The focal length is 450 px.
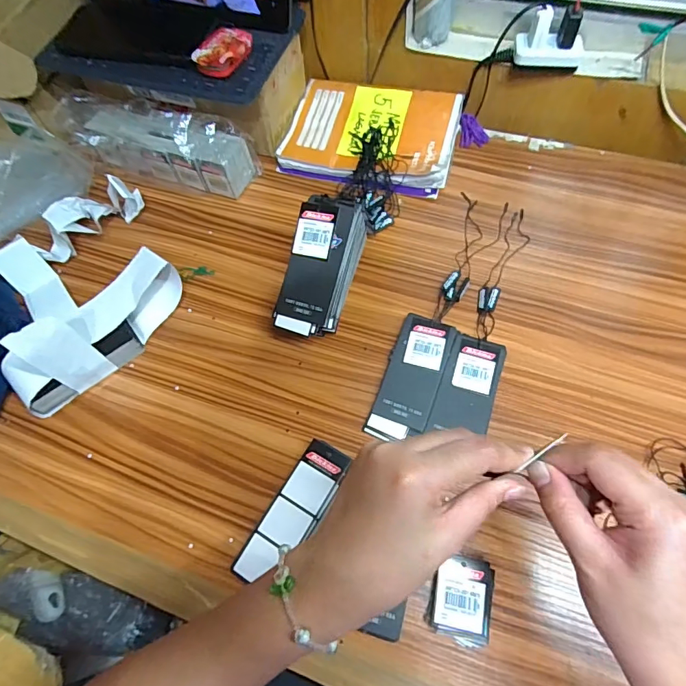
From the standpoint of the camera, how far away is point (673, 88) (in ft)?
1.60

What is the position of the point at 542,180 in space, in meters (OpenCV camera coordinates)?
(0.237, -0.192, 0.535)

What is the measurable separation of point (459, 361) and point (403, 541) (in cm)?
24.3

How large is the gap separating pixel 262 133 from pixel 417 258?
0.804ft

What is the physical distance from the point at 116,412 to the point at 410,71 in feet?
1.72

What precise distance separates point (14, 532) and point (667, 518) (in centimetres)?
47.9

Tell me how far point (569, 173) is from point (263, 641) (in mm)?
561

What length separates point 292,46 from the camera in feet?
1.74

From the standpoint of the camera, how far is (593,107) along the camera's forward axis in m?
0.53

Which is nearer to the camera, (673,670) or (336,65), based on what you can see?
(673,670)

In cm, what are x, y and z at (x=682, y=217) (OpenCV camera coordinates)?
(37.1, -13.7, 49.3)

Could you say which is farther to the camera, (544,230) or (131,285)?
(544,230)

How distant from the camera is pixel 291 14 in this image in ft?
1.64

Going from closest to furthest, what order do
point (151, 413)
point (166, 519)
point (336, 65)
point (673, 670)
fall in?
point (673, 670), point (166, 519), point (151, 413), point (336, 65)

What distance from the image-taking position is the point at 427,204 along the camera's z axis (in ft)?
1.72

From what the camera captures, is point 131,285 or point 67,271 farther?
point 67,271

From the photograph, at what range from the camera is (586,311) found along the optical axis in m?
0.45

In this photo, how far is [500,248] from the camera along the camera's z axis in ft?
1.61

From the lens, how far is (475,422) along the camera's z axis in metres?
0.41

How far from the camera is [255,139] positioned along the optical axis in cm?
55.0

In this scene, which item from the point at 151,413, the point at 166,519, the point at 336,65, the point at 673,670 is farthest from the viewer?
the point at 336,65

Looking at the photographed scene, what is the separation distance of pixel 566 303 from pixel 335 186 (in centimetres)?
29.2

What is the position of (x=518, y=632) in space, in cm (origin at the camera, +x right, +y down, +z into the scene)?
(13.2, 21.7, 34.0)
